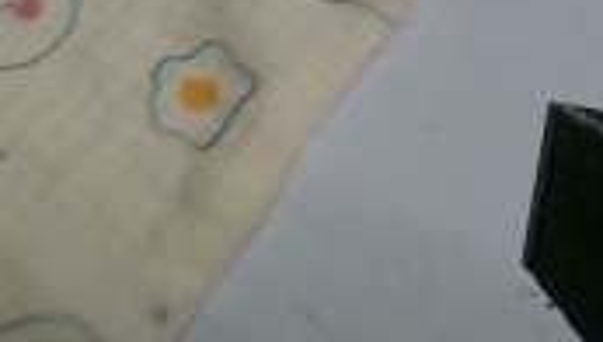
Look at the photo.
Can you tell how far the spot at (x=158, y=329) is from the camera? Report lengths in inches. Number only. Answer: 6.0
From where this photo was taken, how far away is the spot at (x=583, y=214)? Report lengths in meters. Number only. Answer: 0.099
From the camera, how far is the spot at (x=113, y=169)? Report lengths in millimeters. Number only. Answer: 172
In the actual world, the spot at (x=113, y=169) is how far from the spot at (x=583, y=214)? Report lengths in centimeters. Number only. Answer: 10.5
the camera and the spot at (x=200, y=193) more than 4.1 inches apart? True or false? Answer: True
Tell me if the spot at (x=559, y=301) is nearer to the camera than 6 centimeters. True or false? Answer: False
